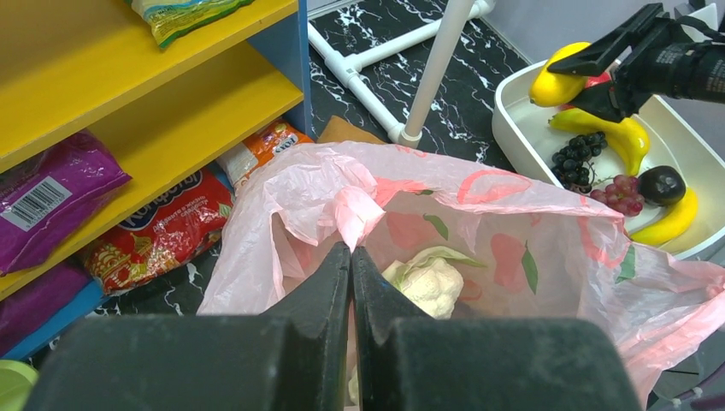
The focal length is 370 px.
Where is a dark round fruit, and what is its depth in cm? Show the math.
Location: (660, 183)
Opposite edges: (649, 170), (674, 202)
Size in pixels = sqrt((674 - 649)**2 + (202 - 170)**2) = 41 px
Physical size ~ 6.1 cm
Depth = focal length * physical size / size in pixels = 370 * 6.1 / 41 = 55.0 cm
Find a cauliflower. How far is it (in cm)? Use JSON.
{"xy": [428, 283], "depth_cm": 39.2}
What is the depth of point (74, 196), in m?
0.333
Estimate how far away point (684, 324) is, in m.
0.221
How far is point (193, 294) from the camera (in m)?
0.495
